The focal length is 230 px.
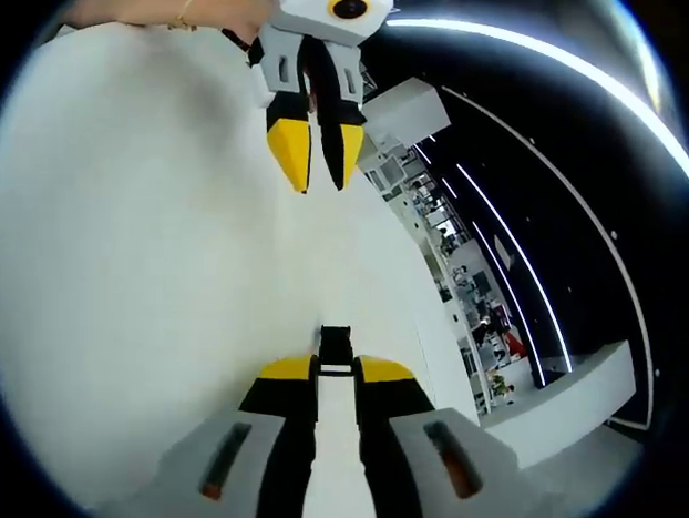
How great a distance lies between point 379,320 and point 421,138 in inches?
217.73

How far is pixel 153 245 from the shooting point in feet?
0.271

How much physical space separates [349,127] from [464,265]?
5331 millimetres

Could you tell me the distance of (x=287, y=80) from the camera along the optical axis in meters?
0.120

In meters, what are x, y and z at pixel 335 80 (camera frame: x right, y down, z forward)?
(-0.007, -0.139, 0.143)

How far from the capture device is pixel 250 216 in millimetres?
159

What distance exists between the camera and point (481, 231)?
15.436 feet

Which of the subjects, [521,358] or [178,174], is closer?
[178,174]

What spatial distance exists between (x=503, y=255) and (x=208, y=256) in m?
5.714

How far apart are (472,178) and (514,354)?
13.749 ft

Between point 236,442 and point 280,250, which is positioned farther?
point 280,250

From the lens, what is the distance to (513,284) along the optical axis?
4245 millimetres

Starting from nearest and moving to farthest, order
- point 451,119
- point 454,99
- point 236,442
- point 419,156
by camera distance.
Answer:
point 236,442
point 454,99
point 451,119
point 419,156

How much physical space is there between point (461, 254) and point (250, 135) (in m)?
5.417

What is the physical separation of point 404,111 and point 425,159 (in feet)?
5.400

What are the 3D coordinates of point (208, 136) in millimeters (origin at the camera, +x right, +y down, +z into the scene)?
(-110, -99, 147)

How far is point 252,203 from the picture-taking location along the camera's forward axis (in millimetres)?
166

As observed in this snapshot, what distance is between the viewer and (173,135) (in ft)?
0.369

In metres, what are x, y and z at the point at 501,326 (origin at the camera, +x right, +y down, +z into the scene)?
(3.420, 1.483, 4.099)

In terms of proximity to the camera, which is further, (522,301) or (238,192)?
(522,301)

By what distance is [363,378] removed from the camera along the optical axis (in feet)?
0.289

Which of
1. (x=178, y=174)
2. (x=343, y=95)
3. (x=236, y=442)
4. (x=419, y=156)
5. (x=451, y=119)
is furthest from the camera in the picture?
(x=419, y=156)

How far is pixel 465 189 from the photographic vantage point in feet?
16.057
